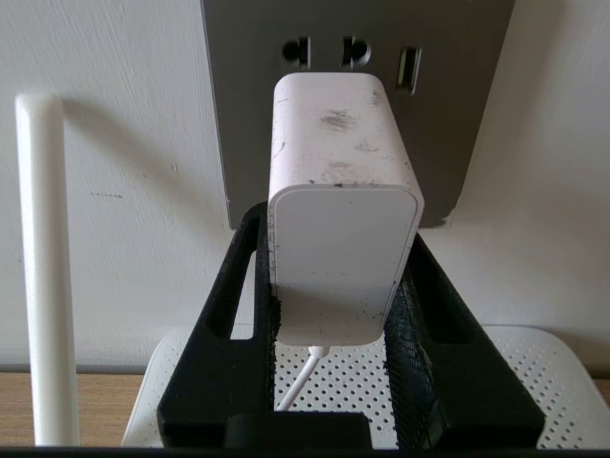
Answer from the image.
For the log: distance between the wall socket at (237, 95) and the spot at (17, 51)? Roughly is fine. 7 centimeters
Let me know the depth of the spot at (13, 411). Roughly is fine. 22 centimeters
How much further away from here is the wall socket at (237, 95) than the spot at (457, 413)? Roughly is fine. 7 centimeters
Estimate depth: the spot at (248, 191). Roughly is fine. 15 centimeters
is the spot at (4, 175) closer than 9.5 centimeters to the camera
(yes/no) No
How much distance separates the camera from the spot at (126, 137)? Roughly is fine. 15 centimeters
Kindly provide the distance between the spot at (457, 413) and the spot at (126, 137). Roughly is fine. 14 centimeters
